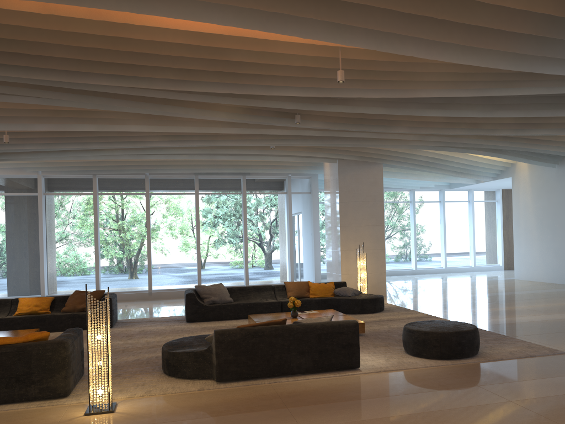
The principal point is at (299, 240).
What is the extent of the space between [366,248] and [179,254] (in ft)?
17.8

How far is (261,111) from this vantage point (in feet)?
26.1

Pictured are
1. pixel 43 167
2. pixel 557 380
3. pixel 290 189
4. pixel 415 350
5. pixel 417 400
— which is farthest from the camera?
pixel 290 189

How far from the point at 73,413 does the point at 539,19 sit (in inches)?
244

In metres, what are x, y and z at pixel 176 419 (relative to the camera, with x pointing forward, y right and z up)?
(4.31, -1.08, -1.57)

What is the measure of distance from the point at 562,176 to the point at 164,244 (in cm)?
1191

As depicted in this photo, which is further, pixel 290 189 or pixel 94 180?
pixel 290 189

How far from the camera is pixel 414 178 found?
16.7 meters

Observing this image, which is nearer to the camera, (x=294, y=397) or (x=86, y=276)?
(x=294, y=397)

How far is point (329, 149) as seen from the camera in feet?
38.0

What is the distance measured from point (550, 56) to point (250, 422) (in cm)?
519

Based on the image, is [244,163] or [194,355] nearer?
[194,355]

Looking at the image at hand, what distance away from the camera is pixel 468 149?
1162 centimetres

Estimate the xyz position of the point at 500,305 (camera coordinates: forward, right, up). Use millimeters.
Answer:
(10719, 4397, -1418)

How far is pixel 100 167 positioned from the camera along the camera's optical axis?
13.1 meters

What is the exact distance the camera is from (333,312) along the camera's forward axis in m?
8.83

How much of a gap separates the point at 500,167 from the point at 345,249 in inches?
294

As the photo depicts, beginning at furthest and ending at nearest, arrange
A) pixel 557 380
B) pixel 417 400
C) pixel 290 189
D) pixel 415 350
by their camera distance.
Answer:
pixel 290 189 → pixel 415 350 → pixel 557 380 → pixel 417 400

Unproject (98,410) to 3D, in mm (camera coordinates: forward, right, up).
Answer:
(4533, -1862, -1576)

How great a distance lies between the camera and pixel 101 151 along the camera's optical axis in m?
10.5

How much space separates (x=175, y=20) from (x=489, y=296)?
9.92m

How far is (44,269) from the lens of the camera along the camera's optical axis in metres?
13.1

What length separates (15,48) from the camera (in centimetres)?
530
